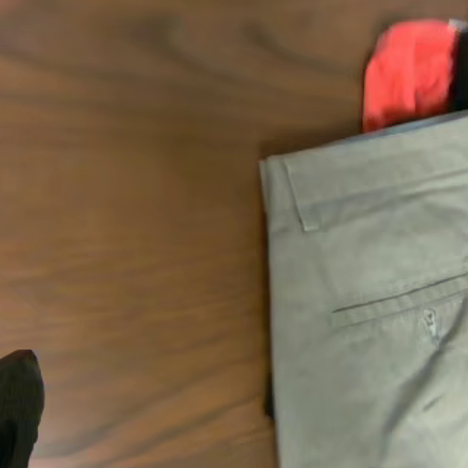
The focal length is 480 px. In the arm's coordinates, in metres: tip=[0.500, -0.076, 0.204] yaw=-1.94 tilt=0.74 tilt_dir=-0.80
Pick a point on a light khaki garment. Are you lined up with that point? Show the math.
Light khaki garment: at (436, 268)
Going straight down, the gripper lands at: (148, 343)
Offset right in the picture ≈ 0.177 m
Offset up in the picture ≈ 0.049 m
Picture right, in the arm's axes = (cos(yaw), sin(yaw)) = (cos(-1.94), sin(-1.94)) = (-0.361, -0.933)
Picture up, in the arm's axes = (-sin(yaw), cos(yaw)) = (0.933, -0.361)
Move = offset right × picture right + offset up × picture up = 0.177 × (-0.361, -0.933) + 0.049 × (0.933, -0.361) = (-0.018, -0.183) m
Goal = tip + move = (0.500, -0.076) + (-0.018, -0.183) = (0.482, -0.259) m
Length of the move = √((-0.018)² + (-0.183)²) = 0.184 m
Lined up (within 0.02 m)? 0.184 ≥ 0.02, so no
